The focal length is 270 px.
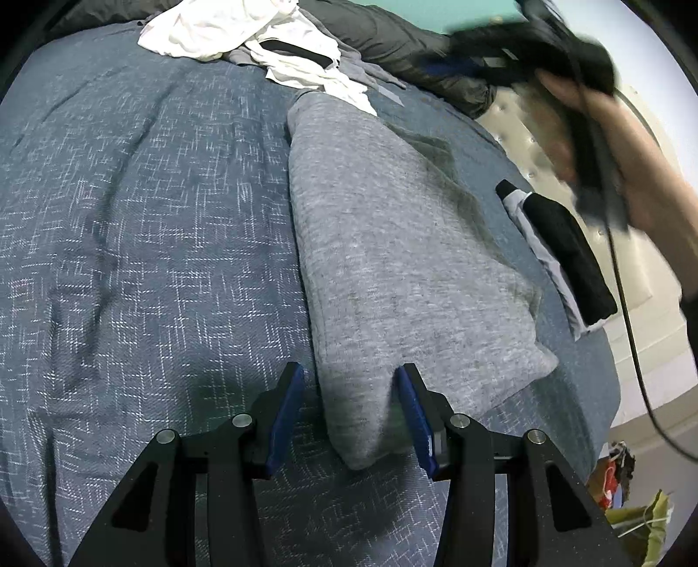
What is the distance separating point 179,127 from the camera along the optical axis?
161mm

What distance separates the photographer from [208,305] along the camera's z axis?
0.426 ft

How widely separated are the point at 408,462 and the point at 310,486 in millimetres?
64

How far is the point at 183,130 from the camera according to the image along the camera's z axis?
16.2 centimetres

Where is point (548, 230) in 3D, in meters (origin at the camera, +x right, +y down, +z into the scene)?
(0.386, -0.133, 0.410)

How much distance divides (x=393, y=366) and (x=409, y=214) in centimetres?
11.0

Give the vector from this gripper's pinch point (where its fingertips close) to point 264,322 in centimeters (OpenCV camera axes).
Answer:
(-4.6, -2.2, 1.2)

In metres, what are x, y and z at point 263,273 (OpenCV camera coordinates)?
(-0.051, -0.015, 0.154)

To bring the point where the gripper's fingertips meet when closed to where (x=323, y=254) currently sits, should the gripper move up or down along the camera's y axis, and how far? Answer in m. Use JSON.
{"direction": "up", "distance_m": 0.059}

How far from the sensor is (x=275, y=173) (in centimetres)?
19.2

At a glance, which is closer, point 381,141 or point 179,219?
point 179,219

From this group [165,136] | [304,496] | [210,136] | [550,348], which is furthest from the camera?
[550,348]

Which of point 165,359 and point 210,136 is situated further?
point 210,136

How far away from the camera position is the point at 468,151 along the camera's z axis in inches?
22.09

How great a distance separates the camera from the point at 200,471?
2.39 inches

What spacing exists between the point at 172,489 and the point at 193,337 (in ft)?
0.29

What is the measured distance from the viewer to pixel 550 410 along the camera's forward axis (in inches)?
9.21

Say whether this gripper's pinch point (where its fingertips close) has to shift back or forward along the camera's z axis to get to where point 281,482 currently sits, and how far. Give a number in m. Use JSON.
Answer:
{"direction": "back", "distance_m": 0.027}

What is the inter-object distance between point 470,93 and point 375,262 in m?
0.99

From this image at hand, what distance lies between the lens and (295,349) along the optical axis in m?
0.15

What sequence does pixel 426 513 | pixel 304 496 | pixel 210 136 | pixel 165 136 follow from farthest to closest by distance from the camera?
1. pixel 210 136
2. pixel 165 136
3. pixel 426 513
4. pixel 304 496

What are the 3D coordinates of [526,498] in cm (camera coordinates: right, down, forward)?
(4.6, 5.1, 4.4)

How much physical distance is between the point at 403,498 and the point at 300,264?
156mm

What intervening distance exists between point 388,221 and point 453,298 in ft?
0.21

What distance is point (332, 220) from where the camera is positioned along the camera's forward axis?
15.0 centimetres

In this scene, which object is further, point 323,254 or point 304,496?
point 323,254

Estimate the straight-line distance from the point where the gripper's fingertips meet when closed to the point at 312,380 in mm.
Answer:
24
